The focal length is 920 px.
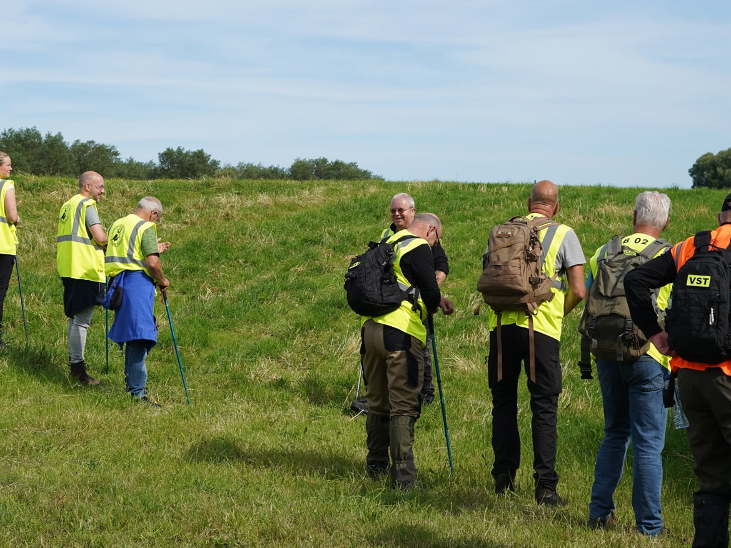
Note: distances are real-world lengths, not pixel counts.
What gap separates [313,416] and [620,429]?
12.7ft

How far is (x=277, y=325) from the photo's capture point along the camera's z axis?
1290cm

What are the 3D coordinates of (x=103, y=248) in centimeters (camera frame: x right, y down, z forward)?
(-296, -29, 1020)

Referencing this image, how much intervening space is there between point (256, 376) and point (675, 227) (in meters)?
9.52

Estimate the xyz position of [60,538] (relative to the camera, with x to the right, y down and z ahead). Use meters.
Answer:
(-1.86, 1.62, 5.53)

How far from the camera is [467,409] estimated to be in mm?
9587

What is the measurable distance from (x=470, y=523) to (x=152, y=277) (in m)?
4.63

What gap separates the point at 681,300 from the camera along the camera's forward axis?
503 centimetres

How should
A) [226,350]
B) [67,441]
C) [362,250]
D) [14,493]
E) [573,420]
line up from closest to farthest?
[14,493] < [67,441] < [573,420] < [226,350] < [362,250]

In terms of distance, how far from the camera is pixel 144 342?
9400mm

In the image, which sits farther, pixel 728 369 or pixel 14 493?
pixel 14 493

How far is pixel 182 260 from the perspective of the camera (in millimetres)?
15407

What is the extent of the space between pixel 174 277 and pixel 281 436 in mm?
6753

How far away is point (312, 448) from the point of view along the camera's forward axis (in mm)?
8192

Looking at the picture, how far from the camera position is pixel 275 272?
14990 mm

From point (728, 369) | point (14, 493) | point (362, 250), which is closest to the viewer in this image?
point (728, 369)

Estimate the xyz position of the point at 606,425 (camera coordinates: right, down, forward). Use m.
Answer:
(1.67, 1.05, 6.54)

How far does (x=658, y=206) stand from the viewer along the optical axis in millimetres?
6341

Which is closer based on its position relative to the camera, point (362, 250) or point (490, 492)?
point (490, 492)

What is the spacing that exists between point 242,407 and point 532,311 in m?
3.99

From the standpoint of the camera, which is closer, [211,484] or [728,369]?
[728,369]

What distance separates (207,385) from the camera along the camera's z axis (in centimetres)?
1072

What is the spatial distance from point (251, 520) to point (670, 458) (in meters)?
4.10
